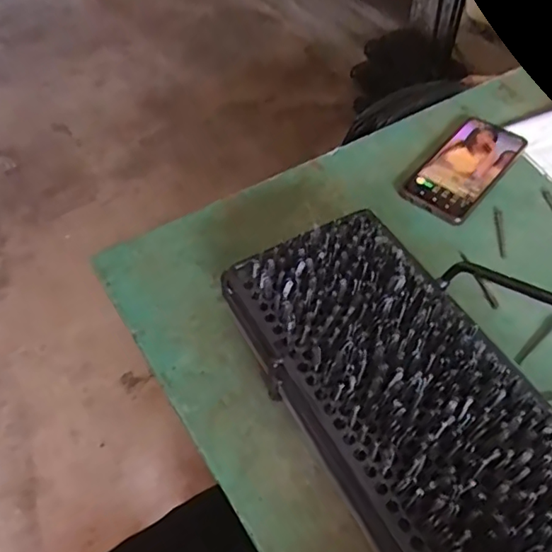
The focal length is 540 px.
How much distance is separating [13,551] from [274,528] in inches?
30.12

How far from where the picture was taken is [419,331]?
1.229 ft

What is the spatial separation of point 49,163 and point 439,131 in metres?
1.16

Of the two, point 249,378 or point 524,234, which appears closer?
point 249,378

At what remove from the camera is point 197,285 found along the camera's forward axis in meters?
0.50

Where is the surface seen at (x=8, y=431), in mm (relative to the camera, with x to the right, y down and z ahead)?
(-533, 309, 1064)

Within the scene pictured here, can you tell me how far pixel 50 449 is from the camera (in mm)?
1039

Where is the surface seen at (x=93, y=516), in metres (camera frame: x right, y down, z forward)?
(-0.322, 0.423, 0.943)

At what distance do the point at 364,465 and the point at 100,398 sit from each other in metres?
0.88

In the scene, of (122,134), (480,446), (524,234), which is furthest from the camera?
(122,134)

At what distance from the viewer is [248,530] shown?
0.37 metres

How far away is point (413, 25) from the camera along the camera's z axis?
1469mm

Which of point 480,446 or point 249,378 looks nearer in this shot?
point 480,446

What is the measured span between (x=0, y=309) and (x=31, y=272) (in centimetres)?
11.0

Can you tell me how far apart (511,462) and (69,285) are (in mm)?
1064

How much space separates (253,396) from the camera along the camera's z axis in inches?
17.00

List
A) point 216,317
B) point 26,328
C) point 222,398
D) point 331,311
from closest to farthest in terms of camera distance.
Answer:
point 331,311 < point 222,398 < point 216,317 < point 26,328

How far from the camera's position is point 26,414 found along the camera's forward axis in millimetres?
1085

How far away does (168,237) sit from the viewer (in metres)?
0.53

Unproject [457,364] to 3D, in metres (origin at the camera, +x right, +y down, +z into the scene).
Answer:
(0.123, 0.060, 0.361)

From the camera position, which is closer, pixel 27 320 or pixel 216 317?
pixel 216 317

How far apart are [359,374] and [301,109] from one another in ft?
5.07

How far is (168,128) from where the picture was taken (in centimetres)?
166.2
